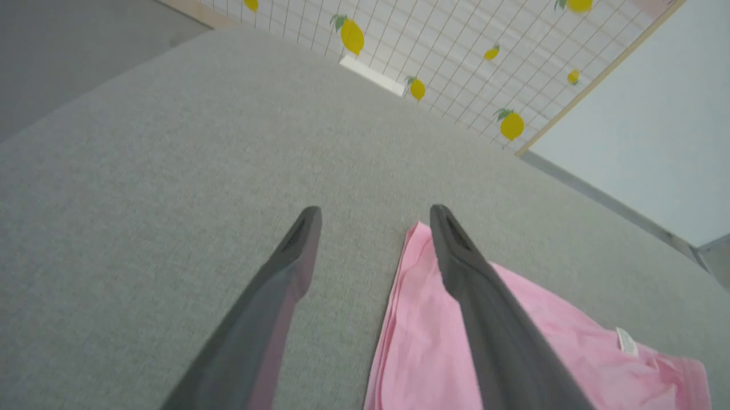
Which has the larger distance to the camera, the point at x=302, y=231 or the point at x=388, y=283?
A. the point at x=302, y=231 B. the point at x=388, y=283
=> B. the point at x=388, y=283
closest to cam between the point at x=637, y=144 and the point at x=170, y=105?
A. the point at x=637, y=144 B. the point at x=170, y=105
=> B. the point at x=170, y=105
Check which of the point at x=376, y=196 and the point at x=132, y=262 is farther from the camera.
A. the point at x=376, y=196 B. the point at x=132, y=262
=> A. the point at x=376, y=196
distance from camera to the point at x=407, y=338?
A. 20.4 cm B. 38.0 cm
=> A. 20.4 cm
